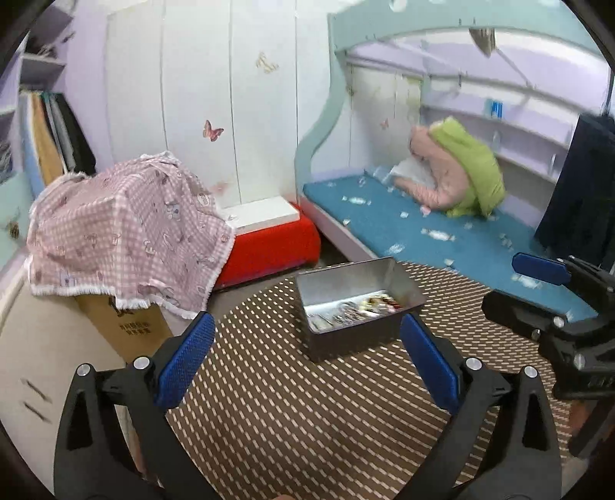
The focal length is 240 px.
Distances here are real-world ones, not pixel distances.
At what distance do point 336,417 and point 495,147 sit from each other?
5.632 ft

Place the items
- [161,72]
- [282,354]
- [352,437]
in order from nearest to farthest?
1. [352,437]
2. [282,354]
3. [161,72]

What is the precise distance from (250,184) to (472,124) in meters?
1.626

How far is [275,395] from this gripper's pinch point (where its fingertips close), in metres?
0.163

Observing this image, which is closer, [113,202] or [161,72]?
[113,202]

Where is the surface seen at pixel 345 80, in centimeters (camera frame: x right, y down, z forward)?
(24.8, -109.7, 126.2)

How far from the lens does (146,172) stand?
692mm

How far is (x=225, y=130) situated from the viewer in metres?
1.177

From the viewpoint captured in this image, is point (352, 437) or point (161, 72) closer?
point (352, 437)

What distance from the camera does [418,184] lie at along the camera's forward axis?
1286 millimetres

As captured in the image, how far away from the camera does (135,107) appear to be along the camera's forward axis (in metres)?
0.854

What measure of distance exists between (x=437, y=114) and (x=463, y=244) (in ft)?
3.976

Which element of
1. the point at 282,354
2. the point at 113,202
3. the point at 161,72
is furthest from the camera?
the point at 161,72

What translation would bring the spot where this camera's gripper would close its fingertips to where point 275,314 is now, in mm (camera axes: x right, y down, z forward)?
(-46, 60, 195)

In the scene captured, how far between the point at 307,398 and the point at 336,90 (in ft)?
5.227

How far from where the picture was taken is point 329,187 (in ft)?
4.884

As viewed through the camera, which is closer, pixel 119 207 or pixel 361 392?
pixel 361 392

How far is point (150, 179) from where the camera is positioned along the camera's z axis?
0.708 meters

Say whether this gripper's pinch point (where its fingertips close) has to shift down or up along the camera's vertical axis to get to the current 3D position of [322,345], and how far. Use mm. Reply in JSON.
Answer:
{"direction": "down", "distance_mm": 69}

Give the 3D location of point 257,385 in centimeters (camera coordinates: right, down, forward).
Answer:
(-5.8, 15.8, 23.4)

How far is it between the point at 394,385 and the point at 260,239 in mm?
1081

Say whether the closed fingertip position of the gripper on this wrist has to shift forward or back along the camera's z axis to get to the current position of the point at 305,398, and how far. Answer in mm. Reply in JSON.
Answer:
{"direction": "forward", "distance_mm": 91}

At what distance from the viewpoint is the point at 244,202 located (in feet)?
4.773

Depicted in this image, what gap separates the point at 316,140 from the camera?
1.415 metres

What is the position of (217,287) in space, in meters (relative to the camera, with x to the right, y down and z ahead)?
(-0.505, 0.225, 1.249)

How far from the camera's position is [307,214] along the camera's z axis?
4.912 feet

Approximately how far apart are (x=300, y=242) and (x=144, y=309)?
2.946ft
